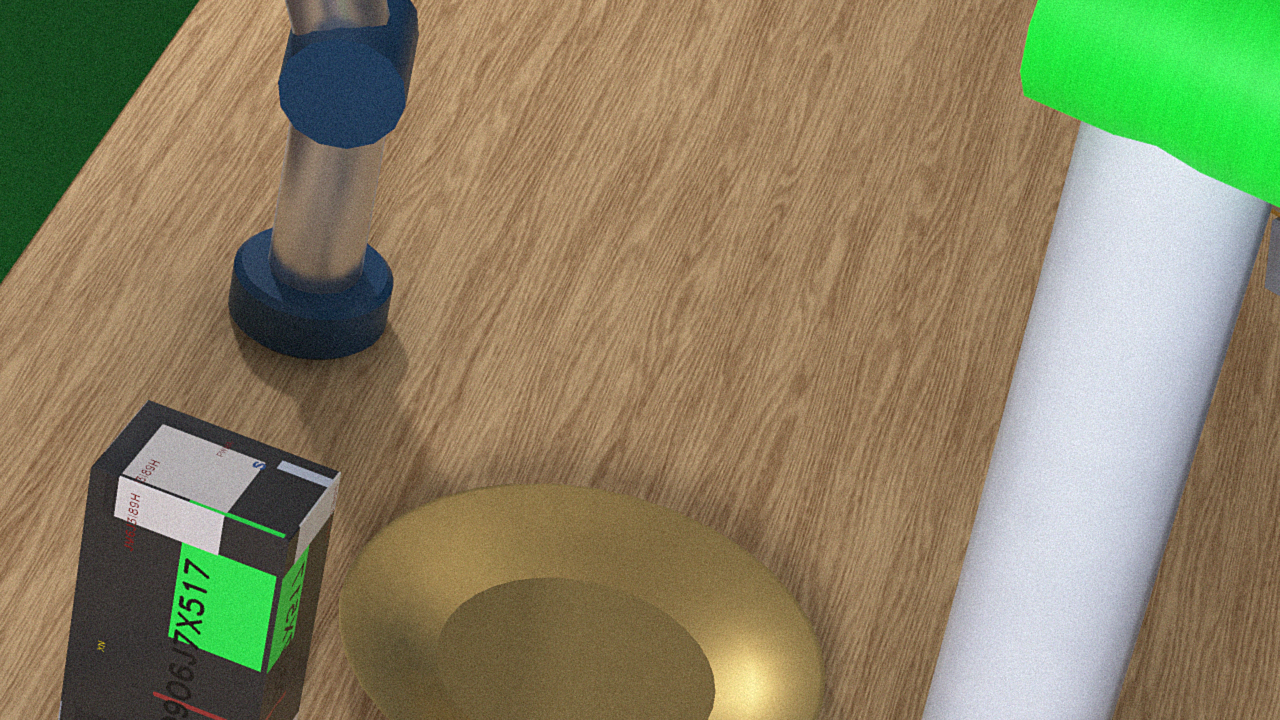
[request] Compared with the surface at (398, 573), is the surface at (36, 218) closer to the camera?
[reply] No.
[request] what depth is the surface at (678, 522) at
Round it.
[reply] 7 ft.
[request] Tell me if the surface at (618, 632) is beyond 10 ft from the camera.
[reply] No.
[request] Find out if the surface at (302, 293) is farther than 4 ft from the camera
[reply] Yes.
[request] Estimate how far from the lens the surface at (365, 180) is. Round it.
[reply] 7 ft.
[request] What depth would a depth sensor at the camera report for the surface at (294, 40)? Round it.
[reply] 7 ft.
